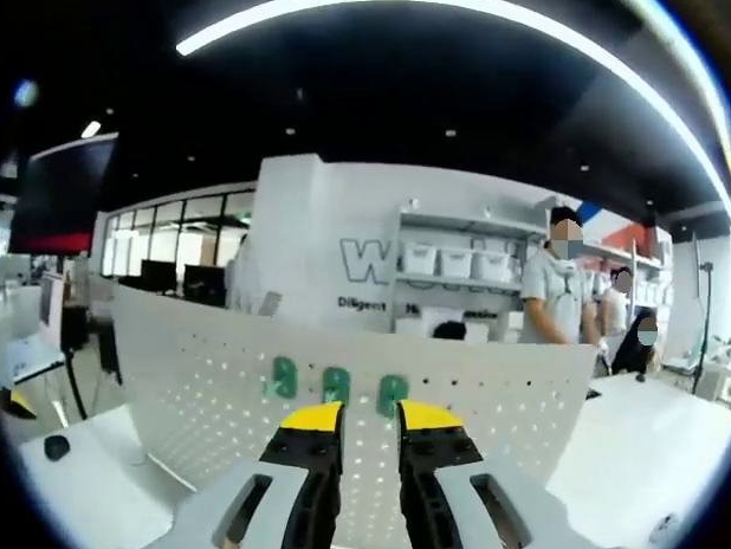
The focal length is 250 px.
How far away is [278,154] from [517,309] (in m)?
3.396

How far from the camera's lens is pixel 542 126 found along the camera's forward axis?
65.61 inches

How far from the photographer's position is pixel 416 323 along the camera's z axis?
2195mm

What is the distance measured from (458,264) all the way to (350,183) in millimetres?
1584

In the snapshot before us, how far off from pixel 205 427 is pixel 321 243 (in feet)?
8.698

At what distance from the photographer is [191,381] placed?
23.9 cm

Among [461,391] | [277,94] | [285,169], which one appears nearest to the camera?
[461,391]

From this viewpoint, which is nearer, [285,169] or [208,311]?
[208,311]

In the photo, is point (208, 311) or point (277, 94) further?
point (277, 94)

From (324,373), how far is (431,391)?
96 mm

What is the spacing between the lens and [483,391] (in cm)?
19.0

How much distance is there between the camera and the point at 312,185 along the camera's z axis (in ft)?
8.768

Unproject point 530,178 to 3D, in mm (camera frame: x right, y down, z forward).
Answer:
(2048, -1235, 2475)

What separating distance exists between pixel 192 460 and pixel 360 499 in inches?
11.06

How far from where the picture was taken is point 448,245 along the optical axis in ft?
8.460

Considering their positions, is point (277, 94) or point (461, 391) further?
point (277, 94)

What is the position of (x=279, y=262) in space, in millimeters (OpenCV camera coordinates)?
(-928, -139, 2609)

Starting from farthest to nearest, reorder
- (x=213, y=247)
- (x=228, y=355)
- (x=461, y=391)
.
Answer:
1. (x=213, y=247)
2. (x=228, y=355)
3. (x=461, y=391)

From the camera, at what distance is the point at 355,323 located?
2.707 m

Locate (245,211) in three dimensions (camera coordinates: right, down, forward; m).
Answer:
(-1.854, -0.993, 3.485)

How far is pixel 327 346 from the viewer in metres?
0.213

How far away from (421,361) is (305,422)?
139 mm

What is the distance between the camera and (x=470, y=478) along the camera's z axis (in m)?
0.046
